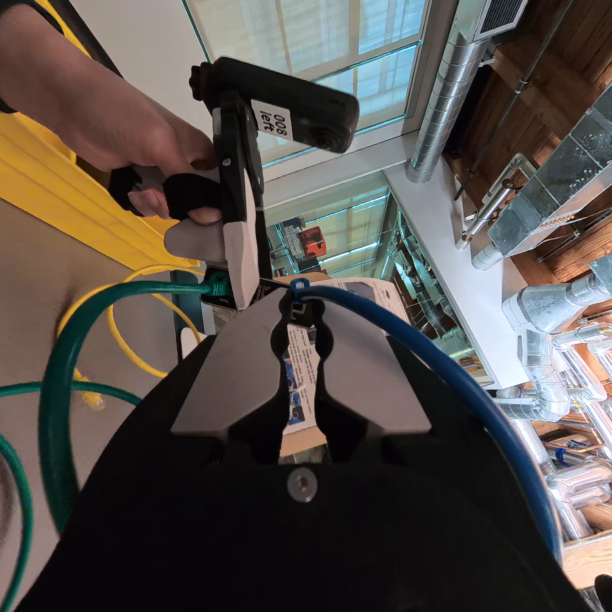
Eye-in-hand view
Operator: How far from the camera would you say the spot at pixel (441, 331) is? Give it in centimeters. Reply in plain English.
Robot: In this image, the depth of the spot at pixel (441, 331) is roughly 433.6 cm.
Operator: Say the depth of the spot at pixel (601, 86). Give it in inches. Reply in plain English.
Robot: The spot at pixel (601, 86) lies at roughly 73.8 in from the camera.
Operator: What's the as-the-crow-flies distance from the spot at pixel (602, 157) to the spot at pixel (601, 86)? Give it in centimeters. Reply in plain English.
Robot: The segment joining the spot at pixel (602, 157) and the spot at pixel (601, 86) has a length of 104.2 cm.
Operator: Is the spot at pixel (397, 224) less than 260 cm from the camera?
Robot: Nope
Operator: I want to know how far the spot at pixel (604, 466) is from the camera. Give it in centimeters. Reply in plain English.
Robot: The camera sees the spot at pixel (604, 466) at a depth of 233.4 cm.
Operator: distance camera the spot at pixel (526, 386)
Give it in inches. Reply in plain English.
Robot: The distance between the lens and the spot at pixel (526, 386) is 115.1 in.
